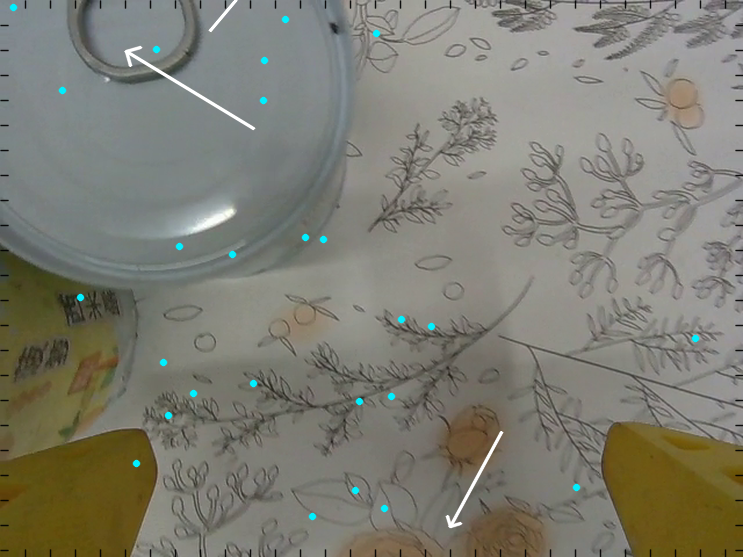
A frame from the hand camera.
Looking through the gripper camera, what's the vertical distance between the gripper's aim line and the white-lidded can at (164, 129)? Should be 2.4 in up.
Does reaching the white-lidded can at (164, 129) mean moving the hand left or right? Looks like left.
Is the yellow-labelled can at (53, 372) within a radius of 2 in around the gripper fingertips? no
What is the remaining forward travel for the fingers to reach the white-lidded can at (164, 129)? About 0.5 in along the axis.
